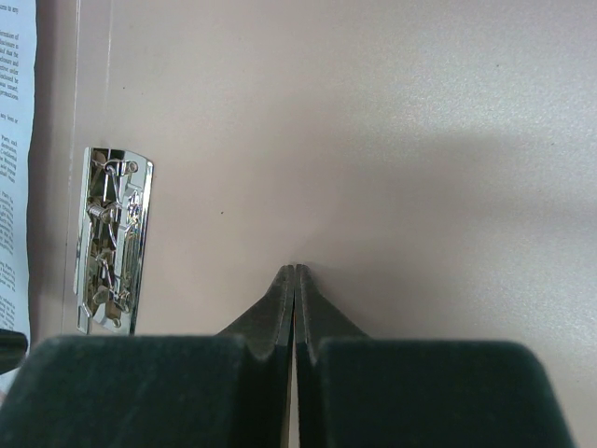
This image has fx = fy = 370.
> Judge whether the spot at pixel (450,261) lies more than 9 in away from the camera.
No.
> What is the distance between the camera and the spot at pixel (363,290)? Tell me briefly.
5.6 in.
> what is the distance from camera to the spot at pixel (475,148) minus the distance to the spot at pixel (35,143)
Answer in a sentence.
That's about -3.2 in.
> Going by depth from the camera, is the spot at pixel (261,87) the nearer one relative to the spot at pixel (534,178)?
No.
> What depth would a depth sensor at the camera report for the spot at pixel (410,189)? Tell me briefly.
Looks like 5.1 in.
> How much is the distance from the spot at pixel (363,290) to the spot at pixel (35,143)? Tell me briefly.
Roughly 7.7 in in a straight line.
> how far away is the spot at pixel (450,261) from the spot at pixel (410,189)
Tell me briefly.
Just about 1.2 in.
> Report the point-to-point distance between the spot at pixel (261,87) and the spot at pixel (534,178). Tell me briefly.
Close to 4.1 in.
